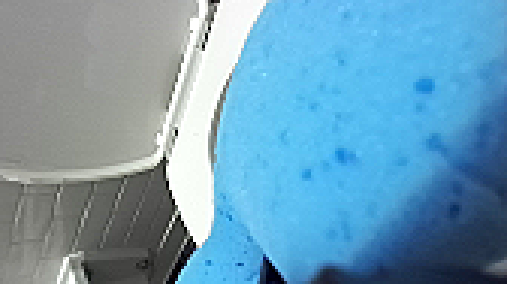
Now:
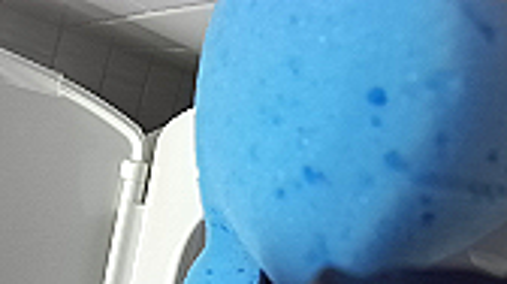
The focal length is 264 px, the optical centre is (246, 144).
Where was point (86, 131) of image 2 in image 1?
out of view
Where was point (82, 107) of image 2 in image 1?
out of view
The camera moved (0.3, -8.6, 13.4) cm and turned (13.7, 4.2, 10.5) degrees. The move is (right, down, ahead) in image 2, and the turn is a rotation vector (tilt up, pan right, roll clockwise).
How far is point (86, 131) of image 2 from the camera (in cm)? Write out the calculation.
In image 1: out of view, so can't triangulate
Estimated depth ≈ 26.6 cm
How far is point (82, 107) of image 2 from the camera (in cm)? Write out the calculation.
In image 1: out of view, so can't triangulate
Estimated depth ≈ 25.7 cm
